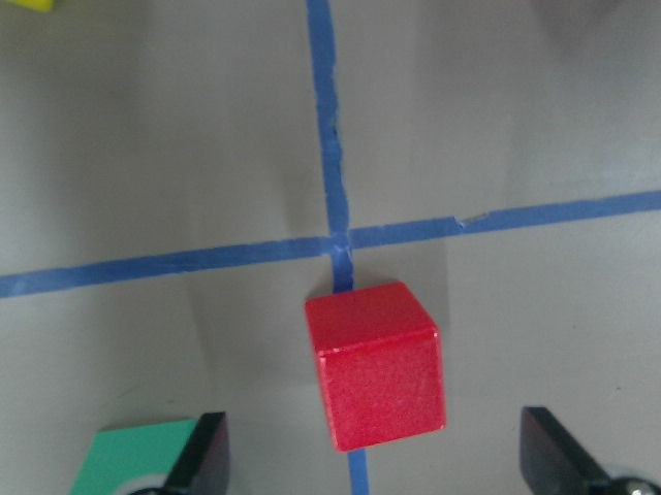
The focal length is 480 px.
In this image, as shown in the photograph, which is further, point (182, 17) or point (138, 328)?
point (138, 328)

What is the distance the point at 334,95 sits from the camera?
196 millimetres

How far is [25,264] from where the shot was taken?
20.1cm

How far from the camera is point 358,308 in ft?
0.680

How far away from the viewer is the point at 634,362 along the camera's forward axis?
26.6cm

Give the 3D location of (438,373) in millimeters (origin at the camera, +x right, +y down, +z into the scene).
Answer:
(41, 51, 191)

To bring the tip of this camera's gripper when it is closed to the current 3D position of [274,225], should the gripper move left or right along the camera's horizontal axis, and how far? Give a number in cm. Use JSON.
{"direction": "left", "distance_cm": 3.9}

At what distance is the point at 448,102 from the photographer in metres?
0.204

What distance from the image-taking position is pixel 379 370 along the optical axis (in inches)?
7.32

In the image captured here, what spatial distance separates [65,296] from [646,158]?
273 millimetres

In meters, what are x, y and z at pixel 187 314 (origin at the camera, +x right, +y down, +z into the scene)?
(-0.068, 0.031, 0.219)

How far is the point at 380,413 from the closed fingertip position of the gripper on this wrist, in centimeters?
3.3

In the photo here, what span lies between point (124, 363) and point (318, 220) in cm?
11.3

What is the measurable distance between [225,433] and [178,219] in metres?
0.097

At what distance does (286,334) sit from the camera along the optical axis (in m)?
0.230

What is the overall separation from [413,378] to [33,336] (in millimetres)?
167

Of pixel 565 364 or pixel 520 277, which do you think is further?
pixel 565 364

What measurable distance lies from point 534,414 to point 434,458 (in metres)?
0.149

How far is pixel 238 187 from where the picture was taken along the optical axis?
0.667ft

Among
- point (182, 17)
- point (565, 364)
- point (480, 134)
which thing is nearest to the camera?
point (182, 17)

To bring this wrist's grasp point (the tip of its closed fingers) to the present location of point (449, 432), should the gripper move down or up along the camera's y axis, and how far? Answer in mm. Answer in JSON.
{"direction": "down", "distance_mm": 44}

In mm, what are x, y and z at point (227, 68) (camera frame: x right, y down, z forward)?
(-42, -70, 187)

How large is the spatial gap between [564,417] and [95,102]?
28.5cm

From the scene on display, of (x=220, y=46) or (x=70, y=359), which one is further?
(x=70, y=359)

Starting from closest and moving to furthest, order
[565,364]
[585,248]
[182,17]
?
[182,17] < [585,248] < [565,364]

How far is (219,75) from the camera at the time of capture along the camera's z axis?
18.8 centimetres

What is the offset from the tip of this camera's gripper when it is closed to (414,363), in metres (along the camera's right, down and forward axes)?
(0.019, -0.013, 0.027)
